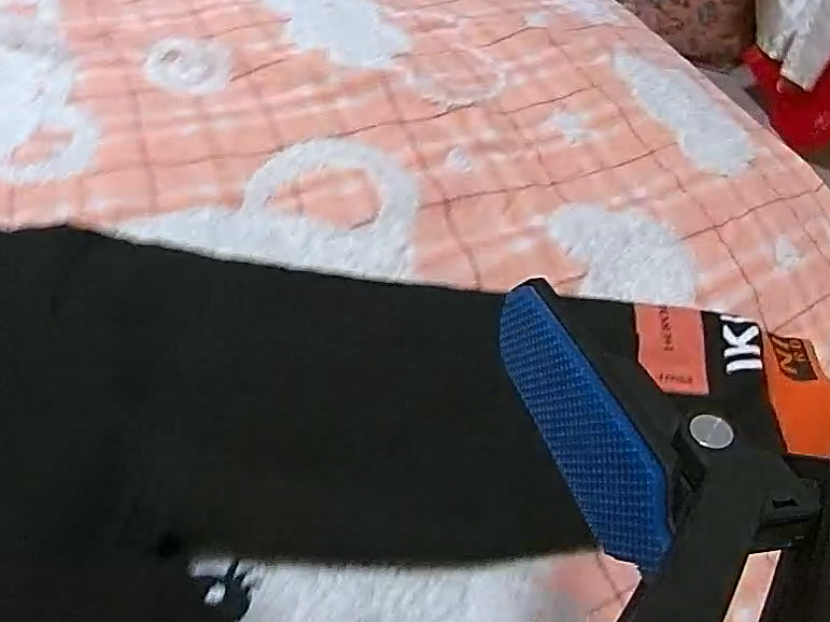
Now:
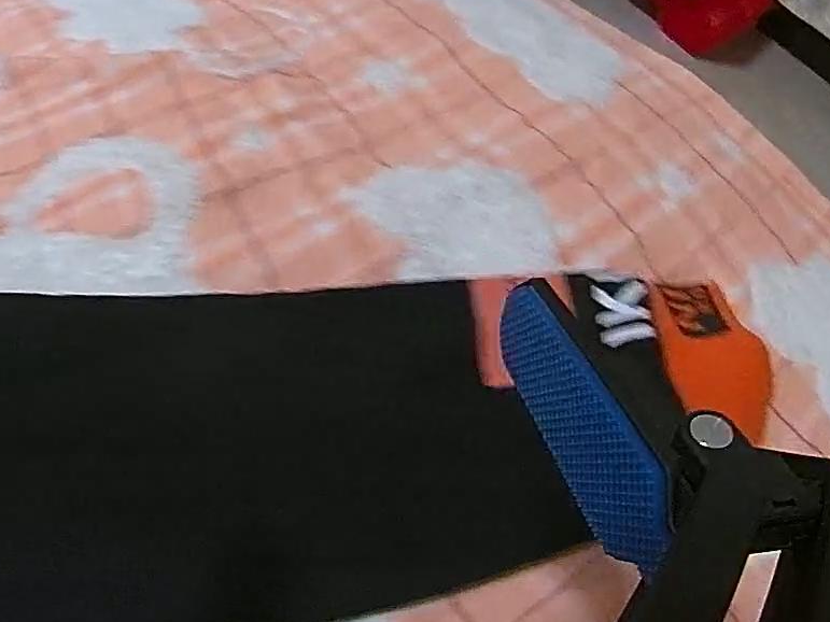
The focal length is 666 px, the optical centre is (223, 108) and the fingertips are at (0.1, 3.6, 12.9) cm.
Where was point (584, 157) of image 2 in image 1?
[721, 221]
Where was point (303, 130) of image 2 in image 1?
[502, 161]
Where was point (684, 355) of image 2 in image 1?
[783, 391]
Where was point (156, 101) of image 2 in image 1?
[377, 114]
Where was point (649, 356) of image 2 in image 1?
[756, 386]
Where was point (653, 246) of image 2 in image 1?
[767, 303]
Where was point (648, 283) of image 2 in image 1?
[761, 329]
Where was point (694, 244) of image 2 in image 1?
[797, 308]
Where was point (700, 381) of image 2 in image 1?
[793, 415]
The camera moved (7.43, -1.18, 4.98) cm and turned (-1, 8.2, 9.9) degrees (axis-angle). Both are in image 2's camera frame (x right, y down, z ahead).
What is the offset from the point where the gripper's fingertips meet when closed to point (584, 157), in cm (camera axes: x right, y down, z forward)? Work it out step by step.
Match in image 1: (721, 221)
Lens distortion: large, but it mostly cancels out here
Corrected for the turn = (721, 221) rotated by (1, -8.2, -9.9) degrees = (595, 128)
Disparity in y = 128 - 157 = -29 px
Pixels from centre = 128 - 108 = 20 px
Depth = (focal length · move down - pixels from centre · move ahead) / disparity = (666 · (-1.18) - 20 · 4.98) / (-29) = (-785.88 - 99.6) / (-29) = -885.48 / (-29) = 30.5 cm
Right of the camera ≈ 18.5 cm
Down from the camera ≈ 2.5 cm
From the fingertips = (right, down, depth) - fingertips = (18.5, 2.5, 30.5) - (0.1, 3.6, 12.9) = (18.4, -1.1, 17.6) cm
Between the fingers? no
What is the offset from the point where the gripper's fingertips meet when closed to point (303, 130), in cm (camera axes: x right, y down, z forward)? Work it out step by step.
Match in image 1: (502, 161)
Lens distortion: too large to triangulate
Estimated depth ≈ 35.1 cm
Right of the camera = (x - centre x) · depth / focal length = (303 - 223) · 35.1 / 666 = 4.2 cm
Down from the camera = (y - centre y) · depth / focal length = (130 - 108) · 35.1 / 666 = 1.2 cm
From the fingertips = (right, down, depth) - fingertips = (4.2, 1.2, 35.1) - (0.1, 3.6, 12.9) = (4.1, -2.4, 22.2) cm
Between the fingers? no
